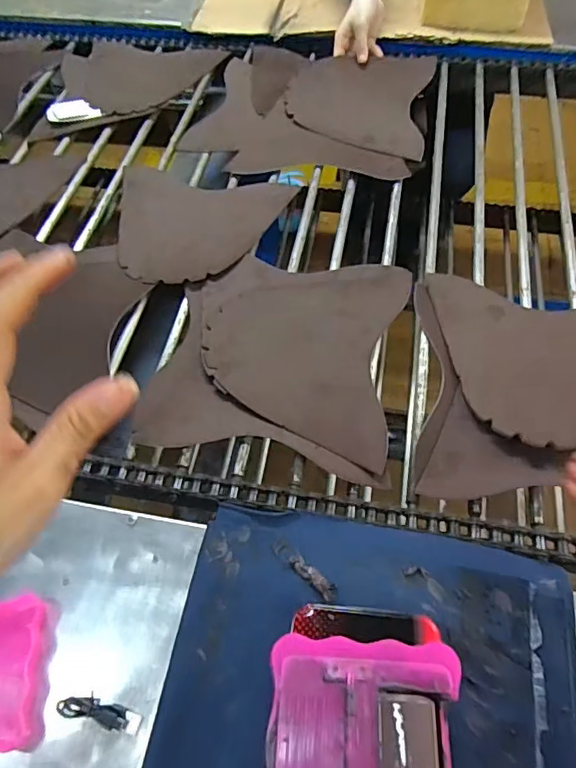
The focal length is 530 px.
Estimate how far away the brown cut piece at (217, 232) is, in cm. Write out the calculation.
Edge pixels: (125, 172), (296, 194)
Actual size ≈ 23.3 cm
Apparent size = √((296 − 125)² + (194 − 172)²) = 172 px
Distance from the camera = focal length × actual size ÷ apparent size = 530 × 23.3 ÷ 172 = 71.8 cm
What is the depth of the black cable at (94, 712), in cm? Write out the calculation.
Edge pixels: (59, 701), (141, 724)
Actual size ≈ 6.5 cm
Apparent size = √((141 − 59)² + (724 − 701)²) = 85 px
Distance from the camera = focal length × actual size ÷ apparent size = 530 × 6.5 ÷ 85 = 40.5 cm
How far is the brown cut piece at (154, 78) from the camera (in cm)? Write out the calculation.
Edge pixels: (62, 59), (212, 70)
Actual size ≈ 26.1 cm
Apparent size = √((212 − 62)² + (70 − 59)²) = 150 px
Distance from the camera = focal length × actual size ÷ apparent size = 530 × 26.1 ÷ 150 = 92.2 cm
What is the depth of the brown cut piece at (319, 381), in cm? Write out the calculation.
Edge pixels: (372, 265), (372, 477)
Actual size ≈ 24.1 cm
Apparent size = 477 − 265 = 212 px
Distance from the camera = focal length × actual size ÷ apparent size = 530 × 24.1 ÷ 212 = 60.2 cm
